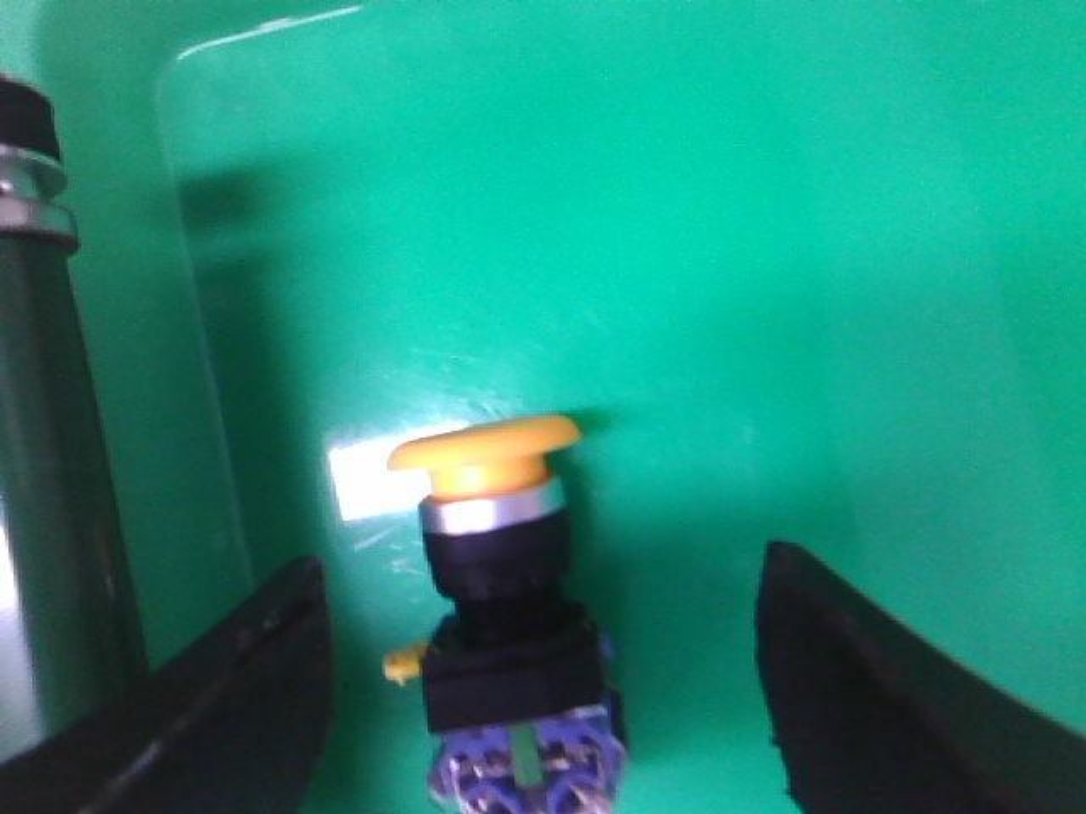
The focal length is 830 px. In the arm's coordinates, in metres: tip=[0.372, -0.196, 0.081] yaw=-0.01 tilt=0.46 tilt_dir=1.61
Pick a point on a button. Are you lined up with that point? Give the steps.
Button: at (504, 577)
Going straight down, the gripper lands at: (562, 578)
Error right in the image ~ -0.011 m
Error up in the image ~ 0.001 m
Image right, in the arm's axes = (cos(yaw), sin(yaw)) = (cos(-0.01), sin(-0.01)) = (1.000, -0.010)
Image up, in the arm's axes = (-sin(yaw), cos(yaw)) = (0.010, 1.000)
Move = error right * image right + error up * image up = -0.011 * (1.000, -0.010) + 0.001 * (0.010, 1.000) = (-0.011, 0.001) m
Target = tip + move = (0.372, -0.196) + (-0.011, 0.001) = (0.361, -0.195) m
Distance to move = sqrt((-0.011)**2 + 0.001**2) = 0.011 m
Lined up (within 0.02 m)? 0.011 < 0.02, so yes
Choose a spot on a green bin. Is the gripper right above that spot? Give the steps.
Green bin: at (764, 255)
Going straight down, the gripper lands at: (562, 578)
Error right in the image ~ 0.046 m
Error up in the image ~ 0.067 m
Image right, in the arm's axes = (cos(yaw), sin(yaw)) = (cos(-0.01), sin(-0.01)) = (1.000, -0.010)
Image up, in the arm's axes = (-sin(yaw), cos(yaw)) = (0.010, 1.000)
Move = error right * image right + error up * image up = 0.046 * (1.000, -0.010) + 0.067 * (0.010, 1.000) = (0.047, 0.067) m
Target = tip + move = (0.372, -0.196) + (0.047, 0.067) = (0.419, -0.129) m
Distance to move = sqrt(0.047**2 + 0.067**2) = 0.082 m
Lined up (within 0.02 m)? 0.082 >= 0.02, so no
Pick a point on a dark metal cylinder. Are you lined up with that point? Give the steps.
Dark metal cylinder: at (43, 424)
Going straight down, the gripper lands at: (562, 578)
Error right in the image ~ -0.077 m
Error up in the image ~ 0.029 m
Image right, in the arm's axes = (cos(yaw), sin(yaw)) = (cos(-0.01), sin(-0.01)) = (1.000, -0.010)
Image up, in the arm's axes = (-sin(yaw), cos(yaw)) = (0.010, 1.000)
Move = error right * image right + error up * image up = -0.077 * (1.000, -0.010) + 0.029 * (0.010, 1.000) = (-0.077, 0.030) m
Target = tip + move = (0.372, -0.196) + (-0.077, 0.030) = (0.295, -0.166) m
Distance to move = sqrt((-0.077)**2 + 0.030**2) = 0.083 m
Lined up (within 0.02 m)? 0.083 >= 0.02, so no
